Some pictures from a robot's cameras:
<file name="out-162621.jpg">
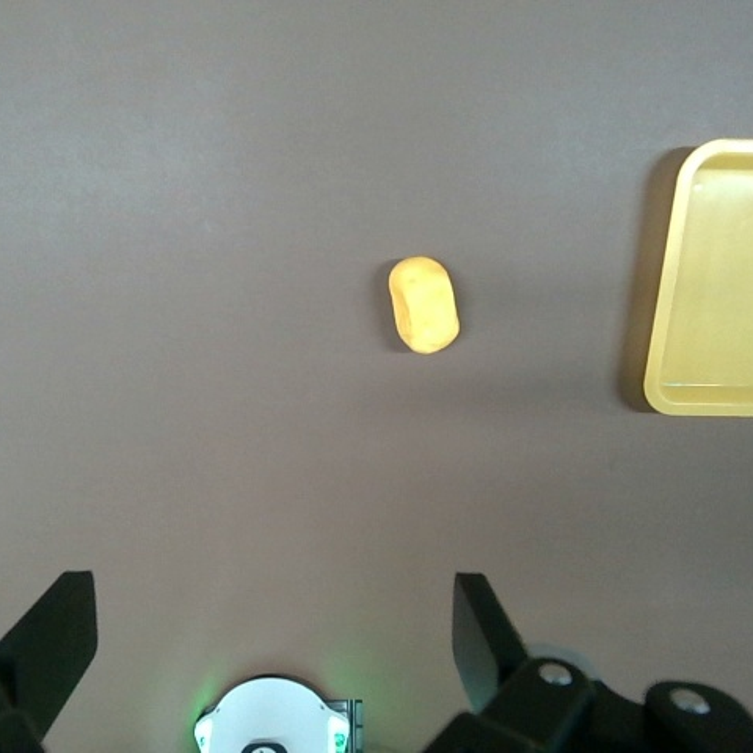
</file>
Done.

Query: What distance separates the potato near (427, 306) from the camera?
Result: Around 0.563 meters.
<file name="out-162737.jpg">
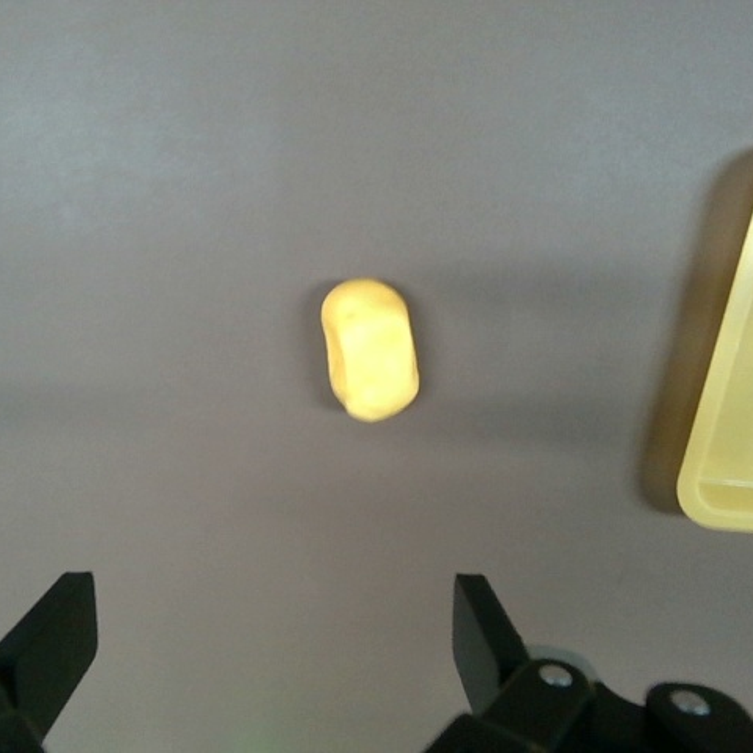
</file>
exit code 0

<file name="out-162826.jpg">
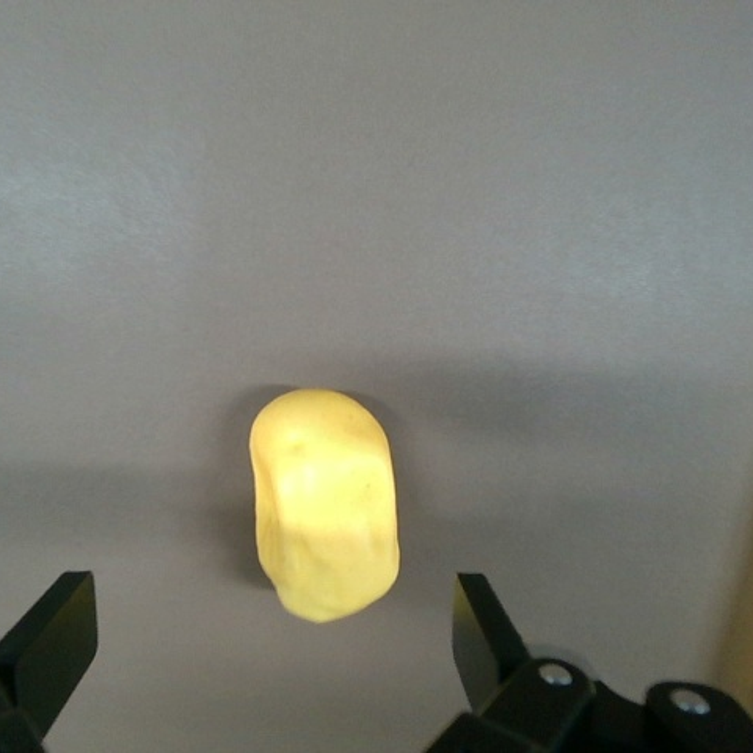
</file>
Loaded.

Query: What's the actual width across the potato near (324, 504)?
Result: Around 0.051 meters.
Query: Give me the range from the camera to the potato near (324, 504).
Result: Around 0.210 meters.
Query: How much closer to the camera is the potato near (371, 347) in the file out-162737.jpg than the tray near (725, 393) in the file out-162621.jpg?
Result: 0.247 meters.
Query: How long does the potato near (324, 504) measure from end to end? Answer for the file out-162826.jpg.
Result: Around 0.083 meters.
